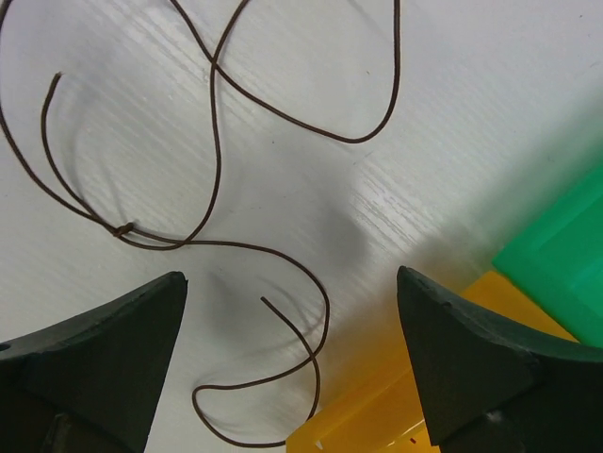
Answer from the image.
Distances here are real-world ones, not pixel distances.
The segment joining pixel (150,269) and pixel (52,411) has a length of ten centimetres.
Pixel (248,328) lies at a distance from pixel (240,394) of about four centimetres.
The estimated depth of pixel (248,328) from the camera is eighteen centimetres.
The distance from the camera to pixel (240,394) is nineteen centimetres.
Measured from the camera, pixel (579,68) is seventeen centimetres away.
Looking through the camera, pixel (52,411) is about seven centimetres away.
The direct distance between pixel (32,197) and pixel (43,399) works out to twelve centimetres.
